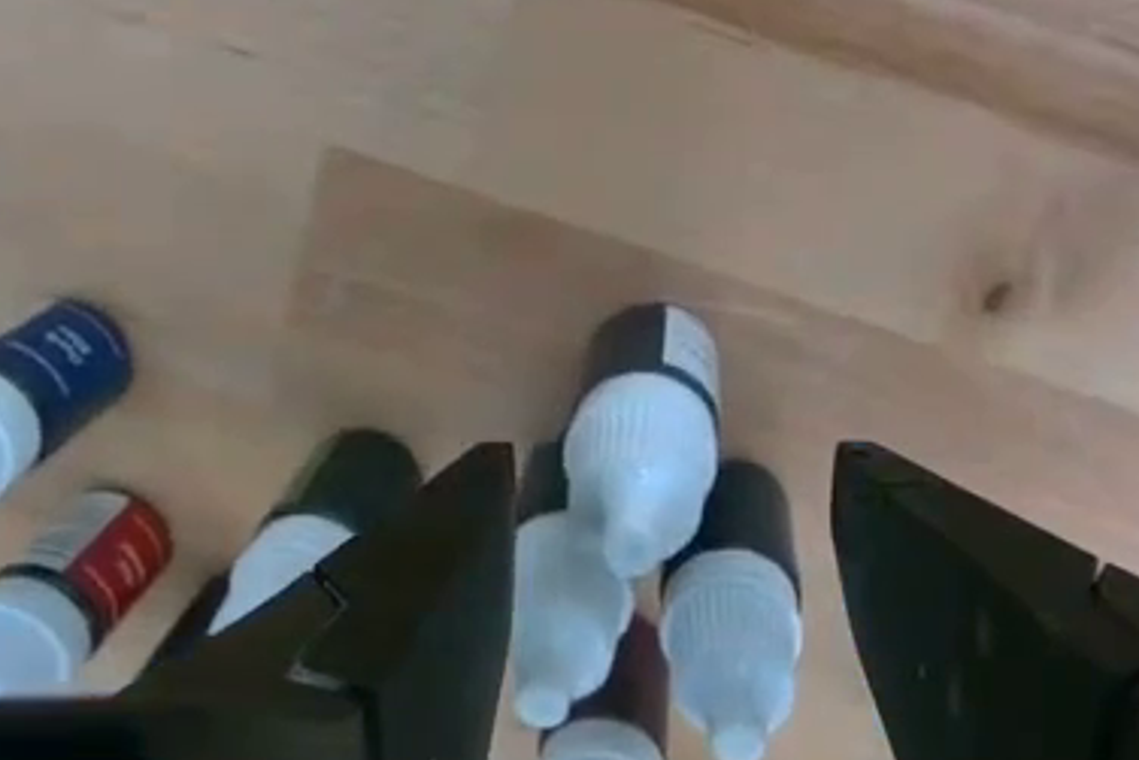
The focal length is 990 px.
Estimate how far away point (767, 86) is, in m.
0.127
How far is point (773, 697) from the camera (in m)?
0.113
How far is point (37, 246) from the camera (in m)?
0.145
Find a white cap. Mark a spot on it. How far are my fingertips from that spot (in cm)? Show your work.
Where the fingertips would meet: pixel (694, 495), depth ≈ 10.9 cm
White cap: pixel (731, 622), depth ≈ 11.5 cm
Ahead = object depth - fingertip depth = 11.5 - 10.9 = 0.6 cm
Right of the fingertips ≈ 0.5 cm
Down from the fingertips ≈ 1.6 cm
Distance = √(ahead² + right² + down²) = √(0.6² + 0.5² + 1.6²) = 1.8 cm
